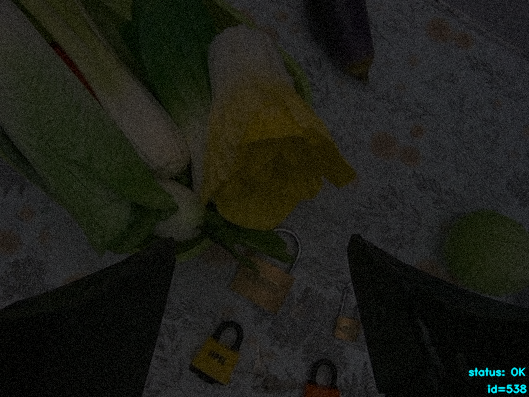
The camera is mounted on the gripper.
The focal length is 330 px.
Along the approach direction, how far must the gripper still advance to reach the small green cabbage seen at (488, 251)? 0.108 metres
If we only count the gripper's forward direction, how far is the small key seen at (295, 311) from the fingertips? 0.075 metres
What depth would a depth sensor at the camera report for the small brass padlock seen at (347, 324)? 0.400 metres
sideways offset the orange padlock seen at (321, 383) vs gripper 0.071 metres to the right
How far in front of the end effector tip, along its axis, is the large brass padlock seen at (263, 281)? 0.098 metres
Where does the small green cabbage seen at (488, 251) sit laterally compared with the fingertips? 0.250 metres to the right
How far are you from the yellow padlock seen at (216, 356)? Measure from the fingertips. 0.274 metres
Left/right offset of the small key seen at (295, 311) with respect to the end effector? 0.039 metres to the right
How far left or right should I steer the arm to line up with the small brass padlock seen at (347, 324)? 0.103 metres to the right
